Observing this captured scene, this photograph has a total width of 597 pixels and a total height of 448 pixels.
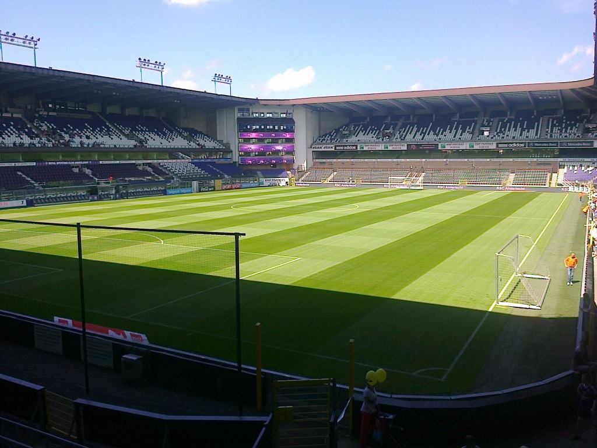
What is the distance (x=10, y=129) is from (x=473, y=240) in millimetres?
53328

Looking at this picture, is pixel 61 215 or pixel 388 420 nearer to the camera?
pixel 388 420

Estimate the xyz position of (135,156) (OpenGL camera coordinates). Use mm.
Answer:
(-23033, 9518, -71062)

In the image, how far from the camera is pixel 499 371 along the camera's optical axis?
10703 millimetres

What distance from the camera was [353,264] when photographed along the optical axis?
66.3 feet

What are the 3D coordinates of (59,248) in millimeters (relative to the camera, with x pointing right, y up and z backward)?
(-11493, -1165, -24203)

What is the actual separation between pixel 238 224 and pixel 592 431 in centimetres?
2525

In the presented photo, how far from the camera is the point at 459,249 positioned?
926 inches

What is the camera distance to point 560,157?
71.9 meters

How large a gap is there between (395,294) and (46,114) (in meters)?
62.9

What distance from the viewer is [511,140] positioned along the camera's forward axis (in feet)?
239

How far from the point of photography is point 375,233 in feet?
91.6

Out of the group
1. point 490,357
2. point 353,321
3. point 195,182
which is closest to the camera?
point 490,357

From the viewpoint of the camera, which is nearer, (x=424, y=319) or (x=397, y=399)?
(x=397, y=399)

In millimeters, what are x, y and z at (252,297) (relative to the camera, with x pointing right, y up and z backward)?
(-1475, -2329, -16000)

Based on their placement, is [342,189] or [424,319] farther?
[342,189]

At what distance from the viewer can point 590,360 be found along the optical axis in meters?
10.2

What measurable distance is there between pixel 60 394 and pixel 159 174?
61571 millimetres

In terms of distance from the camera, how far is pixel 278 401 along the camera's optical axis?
28.0ft

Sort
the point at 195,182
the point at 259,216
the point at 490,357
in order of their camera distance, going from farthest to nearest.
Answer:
the point at 195,182 → the point at 259,216 → the point at 490,357

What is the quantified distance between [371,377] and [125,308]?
32.2 ft

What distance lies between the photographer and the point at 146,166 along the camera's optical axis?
69625 millimetres

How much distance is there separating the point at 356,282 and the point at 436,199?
35.7m
